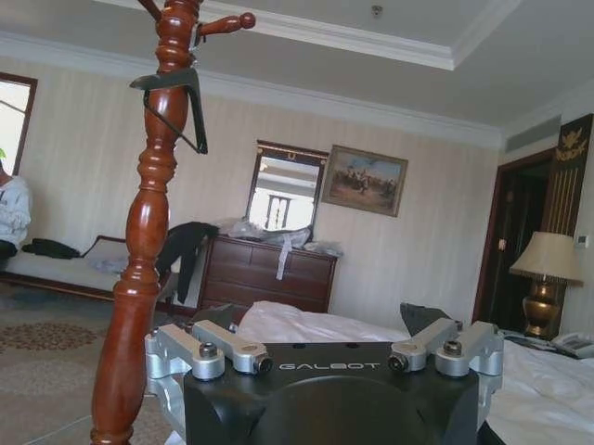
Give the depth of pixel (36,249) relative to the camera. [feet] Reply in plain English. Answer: It's roughly 11.2 feet from the lens.
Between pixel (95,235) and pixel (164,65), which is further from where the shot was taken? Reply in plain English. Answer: It's pixel (95,235).
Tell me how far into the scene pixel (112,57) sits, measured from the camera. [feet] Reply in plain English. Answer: That's 12.3 feet.
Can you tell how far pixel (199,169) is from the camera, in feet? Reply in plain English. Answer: Estimated at 12.5 feet.
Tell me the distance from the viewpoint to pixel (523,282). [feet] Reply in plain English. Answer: I'd estimate 11.8 feet.
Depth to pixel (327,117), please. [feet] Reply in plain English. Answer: I'd estimate 12.6 feet.
